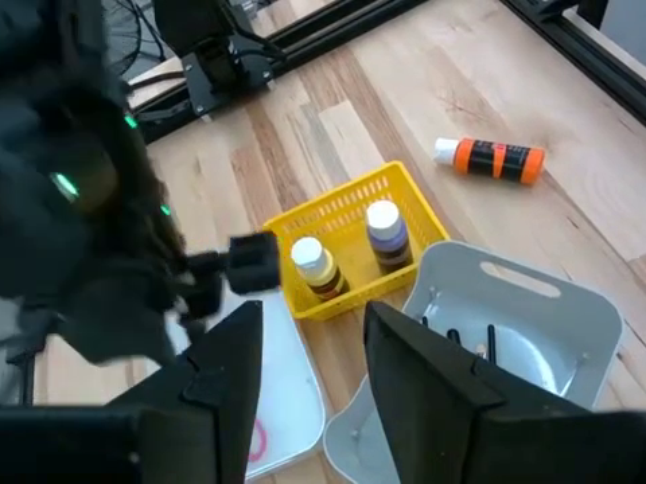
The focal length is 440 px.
Relative to the jaws and in their own frame, the grey tray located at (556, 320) is 0.213 m to the right, 0.121 m down and 0.206 m forward.
The approach depth from the fingertips to the orange bottle is about 0.326 m.
Looking through the camera, the yellow basket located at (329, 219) is about 0.465 m away.
The lateral shift required before the jaws line up with the yellow basket is 0.047 m to the right.
Measured left/right from the fingertips, the orange bottle sits 0.215 m to the right.
